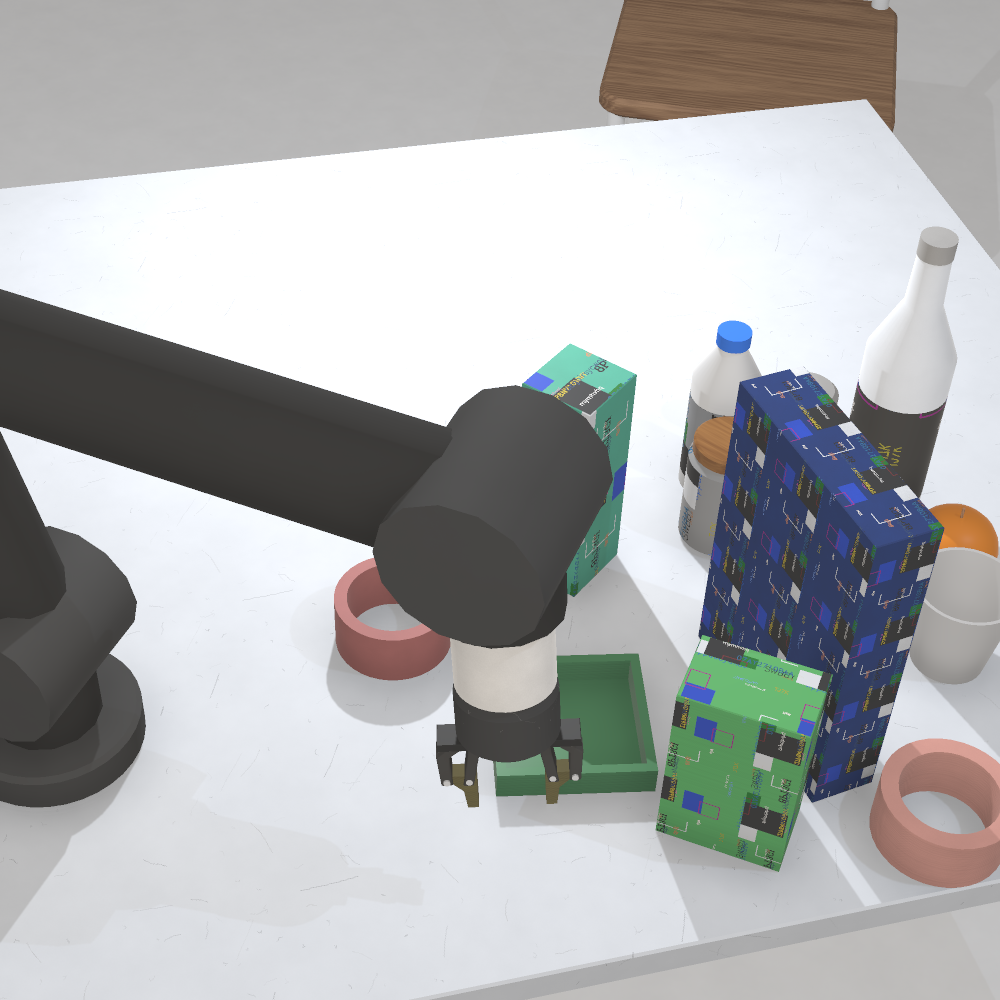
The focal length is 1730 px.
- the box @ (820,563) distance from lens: 1.23 m
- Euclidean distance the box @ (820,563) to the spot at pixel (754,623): 0.14 m
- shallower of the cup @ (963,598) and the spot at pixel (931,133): the cup @ (963,598)
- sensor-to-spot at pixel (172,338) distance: 1.73 m
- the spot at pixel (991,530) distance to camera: 1.48 m
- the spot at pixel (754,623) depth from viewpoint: 1.35 m
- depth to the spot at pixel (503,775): 1.31 m
